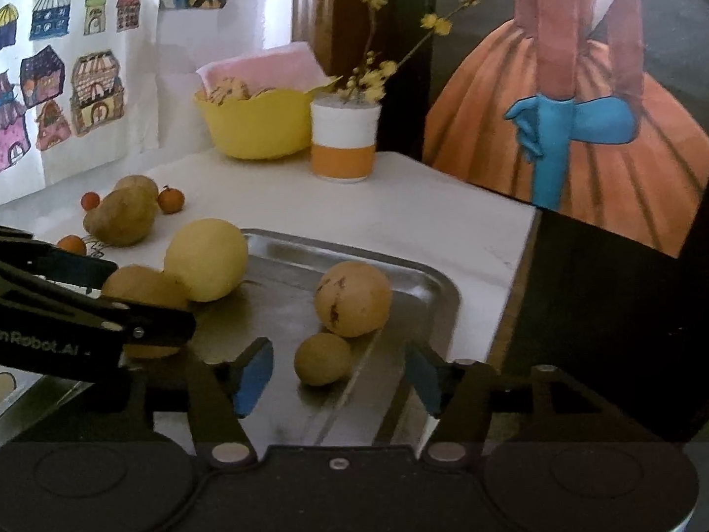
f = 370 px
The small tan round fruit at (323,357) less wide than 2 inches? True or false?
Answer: true
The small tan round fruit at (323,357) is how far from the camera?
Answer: 7.0 inches
